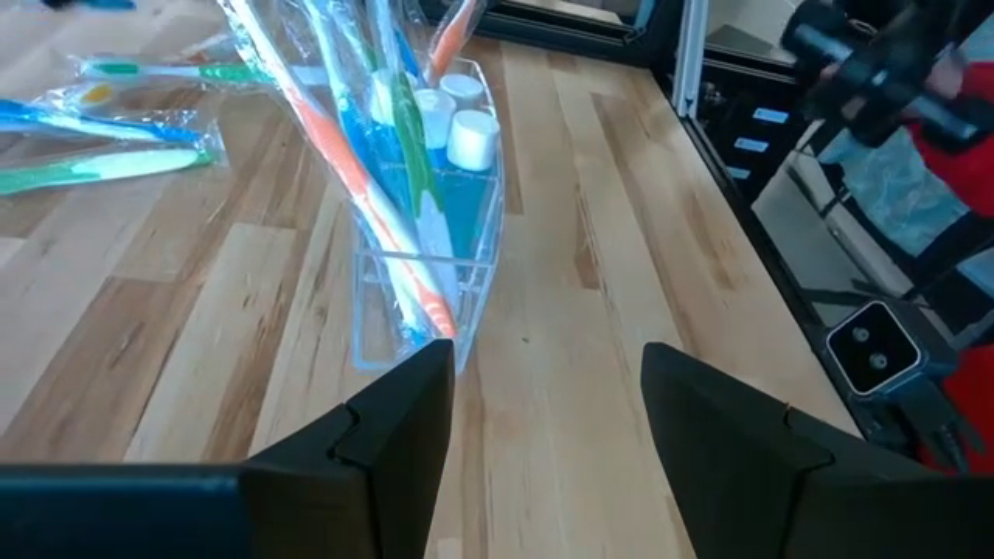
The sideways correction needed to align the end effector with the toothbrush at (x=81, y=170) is 247 millimetres left.
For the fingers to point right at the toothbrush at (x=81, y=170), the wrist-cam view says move up.
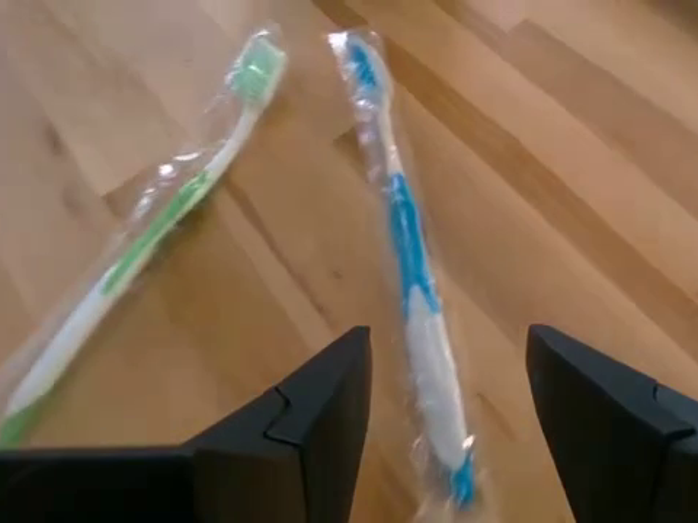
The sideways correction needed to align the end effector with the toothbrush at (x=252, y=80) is 84 millimetres left.
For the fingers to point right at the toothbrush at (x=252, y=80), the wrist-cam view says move up.
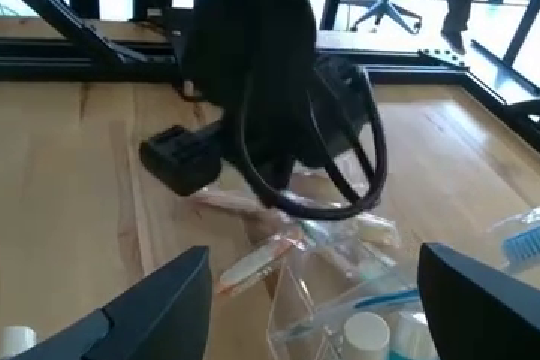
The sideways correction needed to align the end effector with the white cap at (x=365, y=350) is 31 millimetres right.
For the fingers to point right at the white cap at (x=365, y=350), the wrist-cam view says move down.
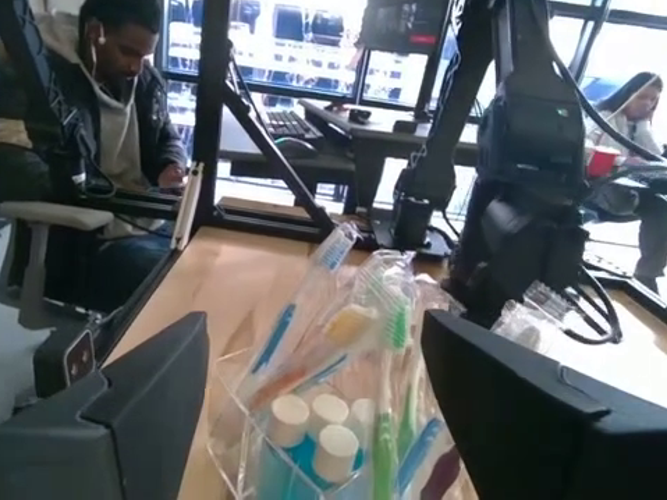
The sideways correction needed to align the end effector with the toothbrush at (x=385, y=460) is 43 millimetres right.
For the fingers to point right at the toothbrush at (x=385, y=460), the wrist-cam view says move down.
